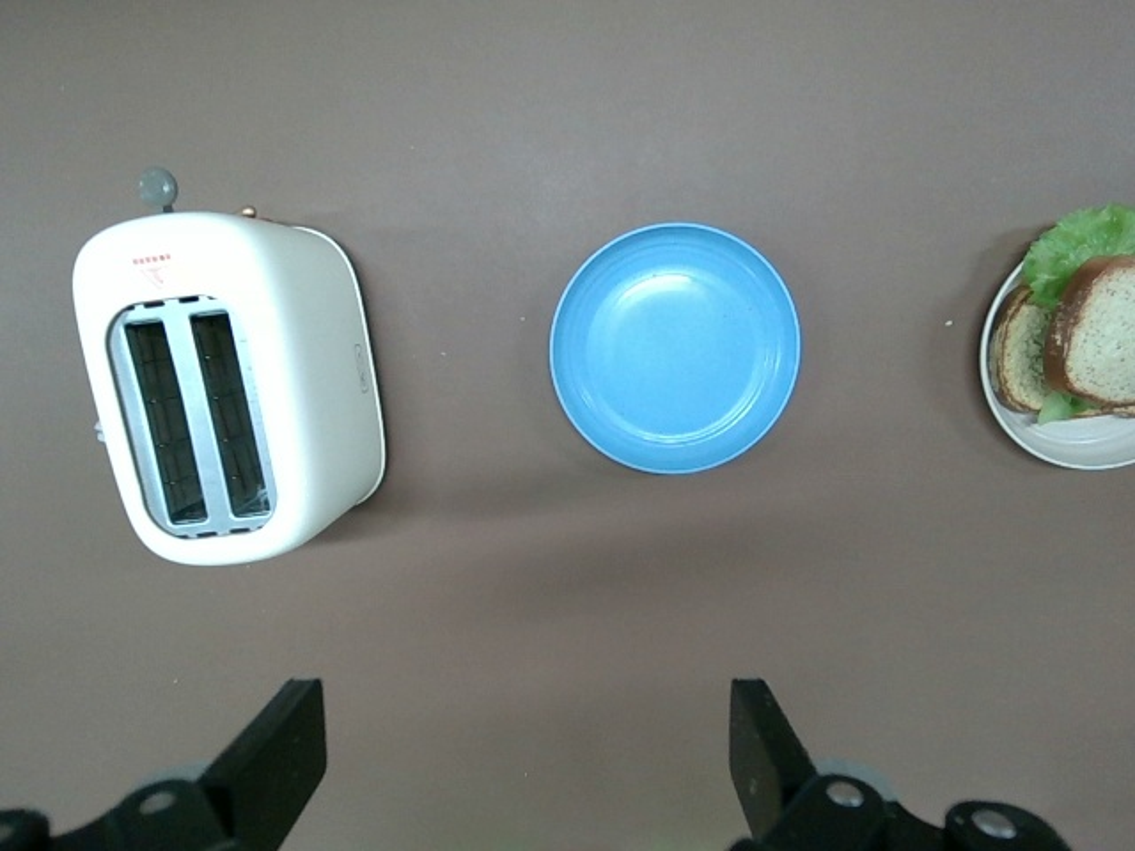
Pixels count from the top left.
### If the camera swivels sideways, in which direction, right or left, is the toaster lost before it is ever centred?
a) left
b) right
b)

### If the wrist turned the camera toward the toaster, would it be turning right or left?
a) right
b) left
b)

